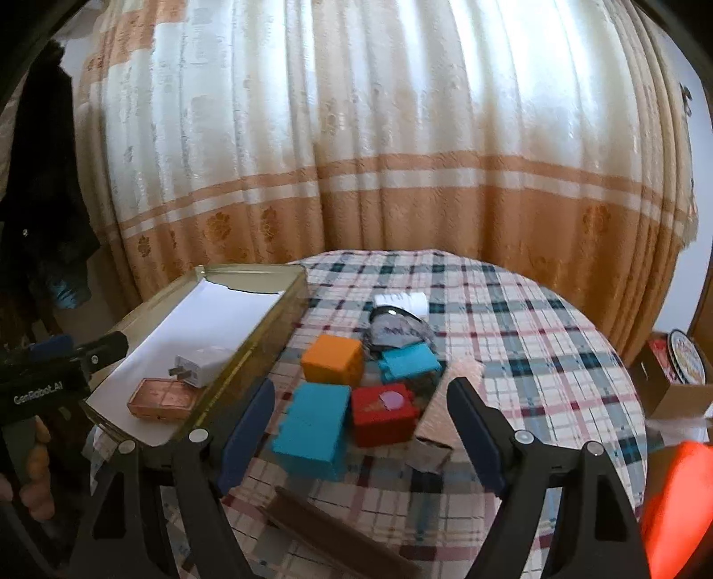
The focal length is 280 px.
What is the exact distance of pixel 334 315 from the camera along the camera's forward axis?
13.35 inches

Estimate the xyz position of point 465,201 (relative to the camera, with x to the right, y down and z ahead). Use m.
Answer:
(0.187, -0.186, 0.431)

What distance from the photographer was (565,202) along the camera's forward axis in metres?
0.432

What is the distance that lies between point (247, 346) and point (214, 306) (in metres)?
0.180

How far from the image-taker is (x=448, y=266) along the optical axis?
16.33 inches

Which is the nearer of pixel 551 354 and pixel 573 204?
pixel 551 354

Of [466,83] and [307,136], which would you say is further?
[307,136]

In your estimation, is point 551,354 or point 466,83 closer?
point 551,354

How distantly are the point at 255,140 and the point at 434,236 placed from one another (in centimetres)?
43.8

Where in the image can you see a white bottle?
[401, 301]

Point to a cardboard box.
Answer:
(673, 392)

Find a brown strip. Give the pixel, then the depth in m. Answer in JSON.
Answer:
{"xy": [330, 530], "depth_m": 0.112}

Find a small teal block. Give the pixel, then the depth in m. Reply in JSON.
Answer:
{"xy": [408, 363], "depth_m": 0.207}

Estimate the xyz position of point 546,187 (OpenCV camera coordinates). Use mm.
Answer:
(399, -255, 444)

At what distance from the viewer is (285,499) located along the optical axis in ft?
0.426

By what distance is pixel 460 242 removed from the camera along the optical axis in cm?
47.0

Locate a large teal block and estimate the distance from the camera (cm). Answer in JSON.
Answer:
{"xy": [312, 428], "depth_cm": 16.2}

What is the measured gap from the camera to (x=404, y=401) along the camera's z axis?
17.5 cm

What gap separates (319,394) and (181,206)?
75.1 cm

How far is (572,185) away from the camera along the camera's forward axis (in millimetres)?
402

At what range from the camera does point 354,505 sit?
13.8cm

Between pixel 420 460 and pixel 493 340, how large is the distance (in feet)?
0.534

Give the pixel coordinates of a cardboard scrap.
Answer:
(440, 401)
